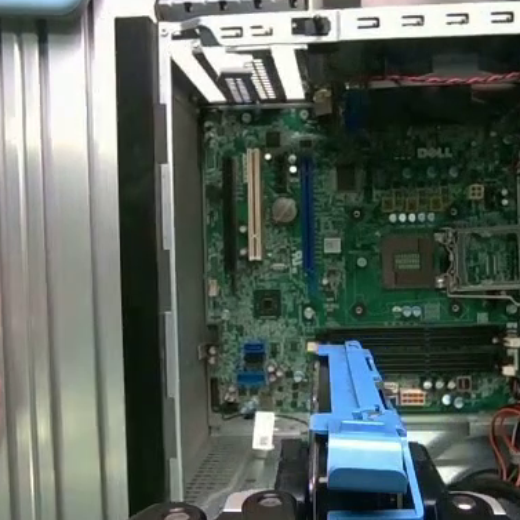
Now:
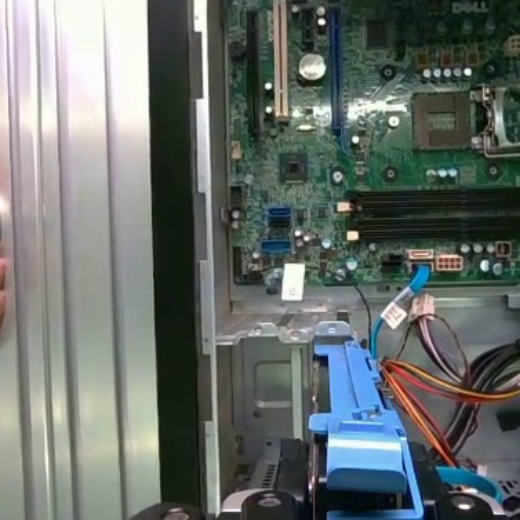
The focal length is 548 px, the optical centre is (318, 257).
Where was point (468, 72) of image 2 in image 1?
[432, 217]
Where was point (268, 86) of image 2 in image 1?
[242, 228]
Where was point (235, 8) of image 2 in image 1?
[211, 151]
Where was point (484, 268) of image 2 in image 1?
[446, 401]
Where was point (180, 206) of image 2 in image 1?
[150, 414]
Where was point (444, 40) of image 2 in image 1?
[410, 184]
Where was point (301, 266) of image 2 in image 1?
[271, 416]
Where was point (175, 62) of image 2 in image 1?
[145, 283]
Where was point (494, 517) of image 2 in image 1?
on the gripper
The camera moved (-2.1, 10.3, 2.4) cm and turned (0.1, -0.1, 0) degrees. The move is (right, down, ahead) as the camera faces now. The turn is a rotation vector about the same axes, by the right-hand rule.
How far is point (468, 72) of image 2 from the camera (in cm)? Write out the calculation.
Same point in image 1: (432, 217)
Lens distortion: small
Corrected for the turn = (432, 217) rotated by (-0.1, 0.1, 0) degrees = (433, 218)
Parallax in y = 218 - 72 = 146 px
Pixels from centre = 218 - 257 = -39 px
Depth = (focal length * move down - pixels from centre * move ahead) / parallax = (548 * 10.3 - (-39) * 2.4) / 146 = (5644.4 - (-93.6)) / 146 = 5738 / 146 = 39.3 cm
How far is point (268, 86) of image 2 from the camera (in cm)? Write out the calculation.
Same point in image 1: (242, 228)
Lens distortion: small
Corrected for the turn = (242, 228) rotated by (-0.1, 0.1, 0) degrees = (243, 229)
Parallax in y = 229 - 86 = 143 px
Pixels from centre = 229 - 257 = -28 px
Depth = (focal length * move down - pixels from centre * move ahead) / parallax = (548 * 10.3 - (-28) * 2.4) / 143 = (5644.4 - (-67.2)) / 143 = 5711.6 / 143 = 39.9 cm
